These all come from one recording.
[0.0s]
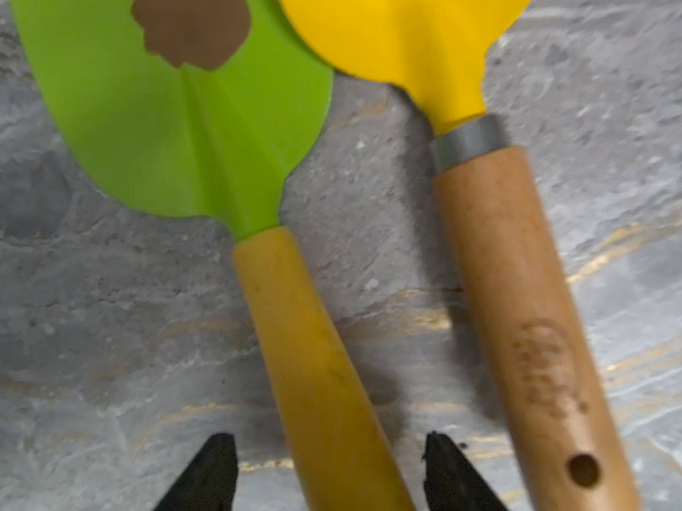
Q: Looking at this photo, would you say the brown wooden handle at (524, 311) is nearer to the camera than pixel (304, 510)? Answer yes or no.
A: yes
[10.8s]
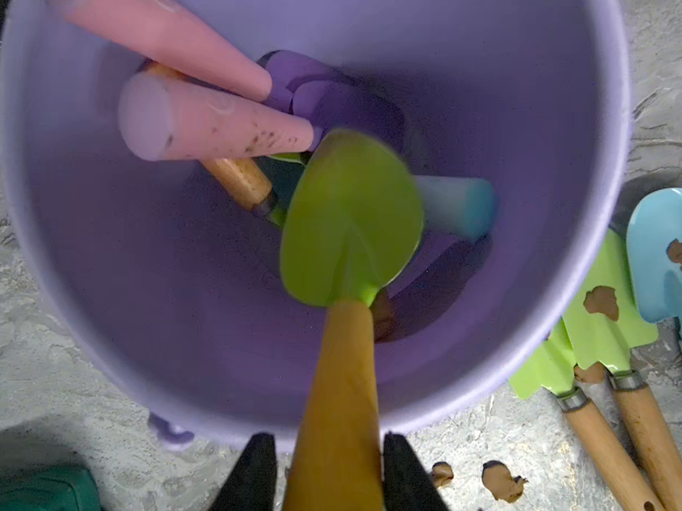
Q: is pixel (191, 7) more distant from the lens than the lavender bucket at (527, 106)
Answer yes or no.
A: yes
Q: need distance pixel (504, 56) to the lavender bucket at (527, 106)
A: around 2.4 cm
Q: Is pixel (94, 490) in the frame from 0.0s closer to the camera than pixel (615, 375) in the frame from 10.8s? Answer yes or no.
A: yes
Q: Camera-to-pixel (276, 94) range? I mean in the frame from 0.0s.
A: around 9.9 cm
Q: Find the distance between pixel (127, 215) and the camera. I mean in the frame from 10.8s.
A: around 16.0 cm
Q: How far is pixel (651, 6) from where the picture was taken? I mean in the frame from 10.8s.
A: around 27.7 cm
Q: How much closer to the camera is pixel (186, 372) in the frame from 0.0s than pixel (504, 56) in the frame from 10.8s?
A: 3.8 cm
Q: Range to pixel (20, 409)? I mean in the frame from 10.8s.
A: around 31.7 cm
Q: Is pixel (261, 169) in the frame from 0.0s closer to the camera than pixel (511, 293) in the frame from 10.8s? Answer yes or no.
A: yes
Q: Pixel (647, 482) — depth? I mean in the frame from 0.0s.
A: around 11.6 cm
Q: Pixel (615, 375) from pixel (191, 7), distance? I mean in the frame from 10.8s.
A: around 34.2 cm
